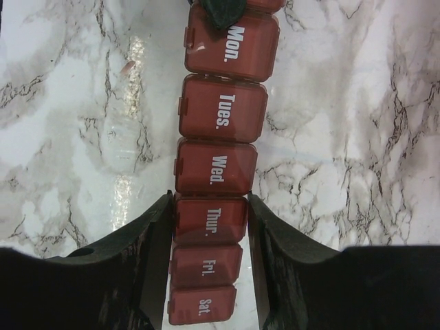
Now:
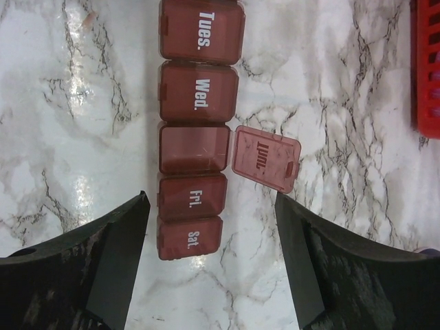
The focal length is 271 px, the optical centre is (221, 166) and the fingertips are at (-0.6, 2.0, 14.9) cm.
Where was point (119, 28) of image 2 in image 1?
[153, 76]
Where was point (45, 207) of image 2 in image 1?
[65, 231]
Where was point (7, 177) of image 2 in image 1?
[39, 199]
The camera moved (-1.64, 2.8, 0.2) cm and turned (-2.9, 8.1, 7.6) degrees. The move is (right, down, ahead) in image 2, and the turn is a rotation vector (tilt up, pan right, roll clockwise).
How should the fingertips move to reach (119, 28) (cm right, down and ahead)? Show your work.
Match in image 1: (153, 76)
Lens distortion: small
Corrected for the turn = (153, 76) rotated by (2.9, -8.1, -7.6) degrees = (96, 69)
Parallax in y = 69 - 28 = 41 px
Pixels from centre = 69 - 166 = -97 px
Depth = (focal length * move down - pixels from centre * move ahead) / parallax = (271 * 2.8 - (-97) * 0.2) / 41 = (758.8 - (-19.4)) / 41 = 778.2 / 41 = 19.0 cm
Right of the camera = (x - centre x) * depth / focal length = (119 - 221) * 19.0 / 271 = -7.2 cm
Down from the camera = (y - centre y) * depth / focal length = (28 - 166) * 19.0 / 271 = -9.7 cm
Offset = (right, down, depth) - fingertips = (-7.2, -9.7, 19.0) - (-0.6, 2.0, 14.9) = (-6.6, -11.7, 4.1) cm
Between the fingers? no
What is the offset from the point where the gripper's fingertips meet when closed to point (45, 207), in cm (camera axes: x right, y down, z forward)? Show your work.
Match in image 1: (65, 231)
Lens distortion: small
Corrected for the turn = (65, 231) rotated by (2.9, -8.1, -7.6) degrees = (22, 246)
Parallax in y = 246 - 207 = 39 px
Pixels from centre = 246 - 166 = 80 px
Depth = (focal length * move down - pixels from centre * move ahead) / parallax = (271 * 2.8 - 80 * 0.2) / 39 = (758.8 - 16) / 39 = 742.8 / 39 = 19.0 cm
Right of the camera: about -12.5 cm
Down from the camera: about 3.0 cm
Offset = (right, down, depth) - fingertips = (-12.5, 3.0, 19.0) - (-0.6, 2.0, 14.9) = (-11.9, 1.0, 4.1) cm
Between the fingers? no
